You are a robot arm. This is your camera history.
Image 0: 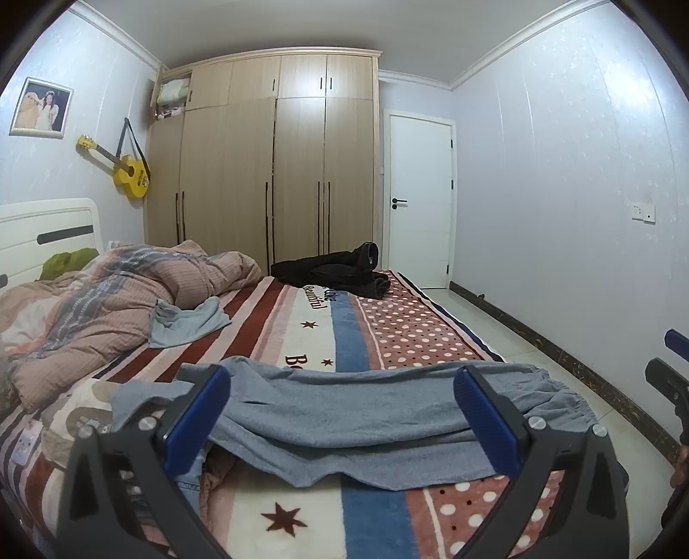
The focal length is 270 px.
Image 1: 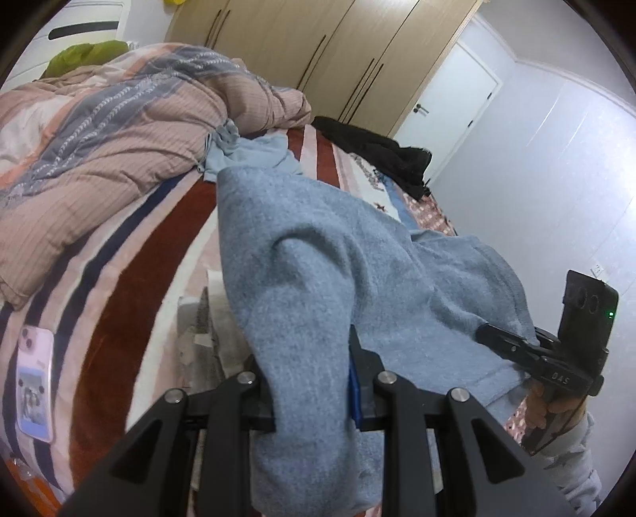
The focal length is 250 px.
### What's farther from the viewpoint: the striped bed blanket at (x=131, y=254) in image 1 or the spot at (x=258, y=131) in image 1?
the spot at (x=258, y=131) in image 1

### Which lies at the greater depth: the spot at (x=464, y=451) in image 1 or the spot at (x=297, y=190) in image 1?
the spot at (x=297, y=190) in image 1

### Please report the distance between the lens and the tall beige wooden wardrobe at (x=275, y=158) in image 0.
approximately 1.90 meters

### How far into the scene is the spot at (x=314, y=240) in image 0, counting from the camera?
approximately 2.14 meters

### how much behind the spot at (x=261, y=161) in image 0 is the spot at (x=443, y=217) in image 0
approximately 0.88 meters

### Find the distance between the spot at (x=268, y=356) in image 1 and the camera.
approximately 0.08 meters

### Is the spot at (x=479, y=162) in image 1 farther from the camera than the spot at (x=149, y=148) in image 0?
yep

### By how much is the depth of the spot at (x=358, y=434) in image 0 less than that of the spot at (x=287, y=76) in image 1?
1.07 meters

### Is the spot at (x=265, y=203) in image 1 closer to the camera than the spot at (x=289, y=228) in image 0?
yep

